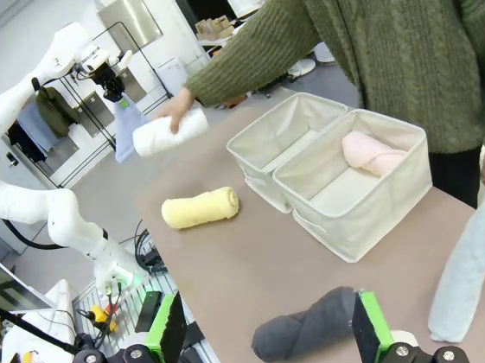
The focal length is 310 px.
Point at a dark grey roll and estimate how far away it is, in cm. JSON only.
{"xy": [291, 336], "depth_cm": 49.0}
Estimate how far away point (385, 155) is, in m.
0.65
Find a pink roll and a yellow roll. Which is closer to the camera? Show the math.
Pink roll: pixel (366, 153), depth ≈ 68.4 cm
Yellow roll: pixel (216, 205), depth ≈ 80.6 cm
Compare the depths: 68.4 < 80.6
Closer: pink roll
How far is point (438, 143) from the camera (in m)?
0.63
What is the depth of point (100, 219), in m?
2.99
